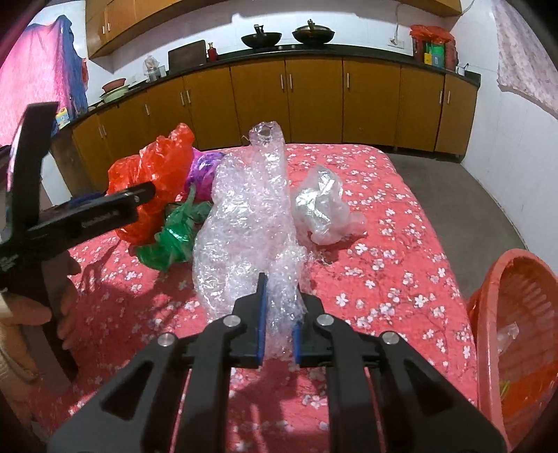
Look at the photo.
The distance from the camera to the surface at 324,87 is 117.4 centimeters.
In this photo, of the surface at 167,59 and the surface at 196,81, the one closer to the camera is the surface at 196,81.
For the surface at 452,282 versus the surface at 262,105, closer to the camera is the surface at 452,282.
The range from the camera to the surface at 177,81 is 119.3 centimeters.
